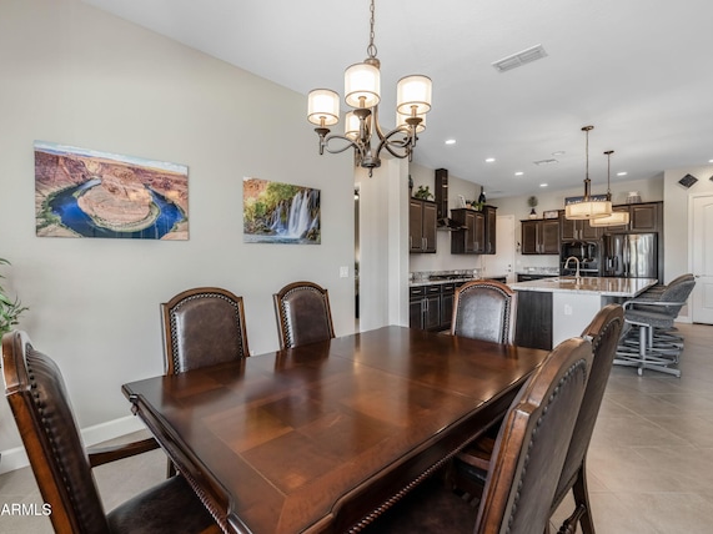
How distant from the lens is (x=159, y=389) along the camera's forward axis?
4.59 ft

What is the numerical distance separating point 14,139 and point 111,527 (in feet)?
7.40

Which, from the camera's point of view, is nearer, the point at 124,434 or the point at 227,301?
the point at 227,301

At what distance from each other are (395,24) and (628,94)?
2.67 metres

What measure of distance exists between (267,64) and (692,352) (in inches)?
239

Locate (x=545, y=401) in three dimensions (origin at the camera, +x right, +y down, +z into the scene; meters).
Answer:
(0.31, 0.22, 0.58)

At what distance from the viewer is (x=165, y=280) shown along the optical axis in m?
2.69

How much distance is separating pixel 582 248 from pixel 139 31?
8279mm

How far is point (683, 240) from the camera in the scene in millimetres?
6403

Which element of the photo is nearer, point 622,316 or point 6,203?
point 622,316

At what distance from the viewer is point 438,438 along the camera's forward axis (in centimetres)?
101

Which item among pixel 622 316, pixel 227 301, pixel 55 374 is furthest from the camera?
pixel 227 301

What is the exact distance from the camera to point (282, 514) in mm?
713

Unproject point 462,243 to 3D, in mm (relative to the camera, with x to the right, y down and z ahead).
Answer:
(2140, -464, 7055)

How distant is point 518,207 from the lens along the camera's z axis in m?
8.84

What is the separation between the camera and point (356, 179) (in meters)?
5.54

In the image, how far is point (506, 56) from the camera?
286 cm

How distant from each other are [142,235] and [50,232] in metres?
0.50

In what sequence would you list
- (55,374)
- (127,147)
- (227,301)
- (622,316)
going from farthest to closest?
1. (127,147)
2. (227,301)
3. (622,316)
4. (55,374)

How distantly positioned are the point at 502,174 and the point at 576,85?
11.7 feet

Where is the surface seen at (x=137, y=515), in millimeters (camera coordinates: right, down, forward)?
(-677, 773, 1101)

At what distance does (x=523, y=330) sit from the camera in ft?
14.9
